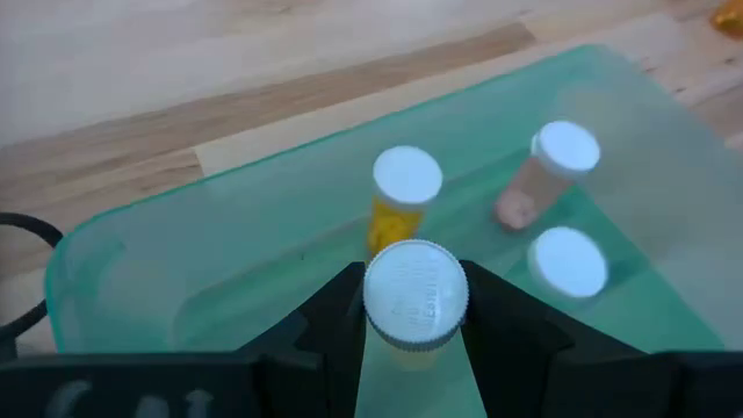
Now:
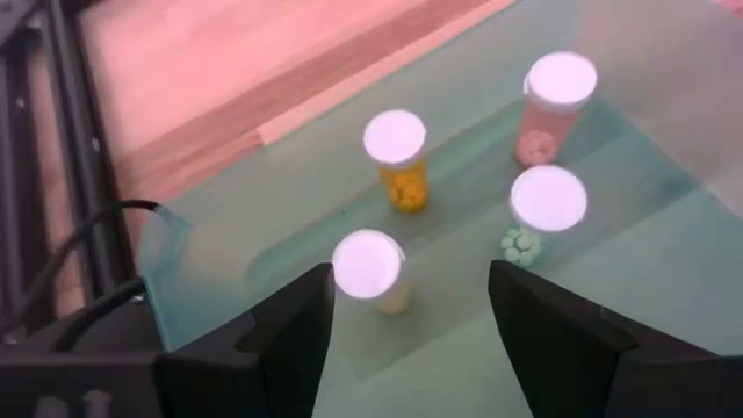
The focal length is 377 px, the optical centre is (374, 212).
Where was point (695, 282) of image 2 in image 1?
hidden
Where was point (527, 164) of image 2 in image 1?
[507, 224]
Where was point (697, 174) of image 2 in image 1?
[650, 255]
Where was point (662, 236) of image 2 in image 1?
[627, 311]
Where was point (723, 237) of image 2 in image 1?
[674, 316]
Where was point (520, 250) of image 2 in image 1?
hidden
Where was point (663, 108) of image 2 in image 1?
[615, 192]
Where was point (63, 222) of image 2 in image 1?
out of view
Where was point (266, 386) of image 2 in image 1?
on the gripper
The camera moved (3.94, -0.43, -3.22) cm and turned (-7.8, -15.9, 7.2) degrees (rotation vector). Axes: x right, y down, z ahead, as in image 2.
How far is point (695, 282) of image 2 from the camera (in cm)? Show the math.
In image 1: hidden, so can't triangulate
Estimated depth: about 17.5 cm
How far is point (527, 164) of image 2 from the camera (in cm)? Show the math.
In image 1: (507, 224)
Lens distortion: small
With the camera's turn undone = (507, 224) rotated by (7.8, 15.9, -7.2) degrees = (640, 143)
Parallax in x = 640 - 527 = 113 px
Pixels from centre = 640 - 374 = 266 px
Depth = (focal length * move right - pixels from centre * move ahead) / parallax = (377 * 3.94 - 266 * (-3.22)) / 113 = (1485.38 - (-856.52)) / 113 = 2341.9 / 113 = 20.7 cm
